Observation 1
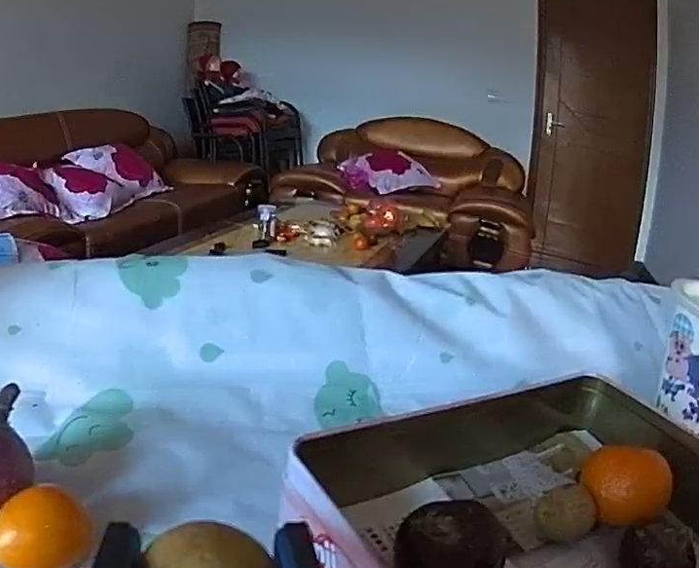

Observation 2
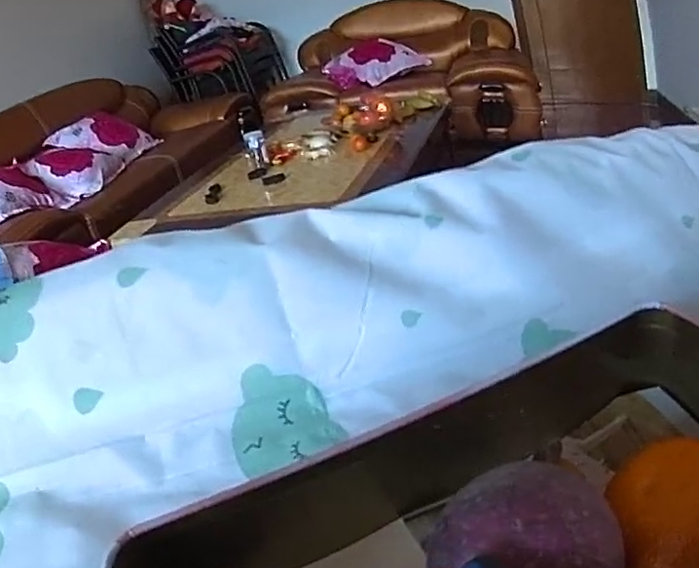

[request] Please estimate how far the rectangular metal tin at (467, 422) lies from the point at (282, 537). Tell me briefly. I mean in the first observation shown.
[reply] Best guess: 0.18 m.
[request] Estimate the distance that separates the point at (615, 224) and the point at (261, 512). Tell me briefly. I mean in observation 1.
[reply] Close to 4.45 m.
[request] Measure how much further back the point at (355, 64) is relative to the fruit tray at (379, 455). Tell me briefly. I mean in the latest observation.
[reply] About 3.12 m.
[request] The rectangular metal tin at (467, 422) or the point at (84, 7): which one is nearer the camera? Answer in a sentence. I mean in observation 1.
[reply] The rectangular metal tin at (467, 422) is closest.
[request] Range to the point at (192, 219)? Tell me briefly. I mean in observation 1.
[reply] Maybe 2.87 m.
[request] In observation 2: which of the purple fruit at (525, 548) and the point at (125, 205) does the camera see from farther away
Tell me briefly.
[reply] The point at (125, 205), by depth.
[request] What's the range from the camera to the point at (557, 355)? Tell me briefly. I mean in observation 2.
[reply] 0.18 m, roughly.
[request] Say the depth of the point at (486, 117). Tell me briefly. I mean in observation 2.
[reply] 3.04 m or so.
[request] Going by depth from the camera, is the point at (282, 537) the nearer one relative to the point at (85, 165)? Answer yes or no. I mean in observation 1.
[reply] yes
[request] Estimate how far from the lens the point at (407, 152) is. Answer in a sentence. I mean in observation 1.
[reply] The depth is 3.88 m.
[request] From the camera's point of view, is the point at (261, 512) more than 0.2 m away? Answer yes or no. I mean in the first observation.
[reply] yes
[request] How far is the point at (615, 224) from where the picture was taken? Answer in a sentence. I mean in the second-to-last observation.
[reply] I'd say 4.15 m.
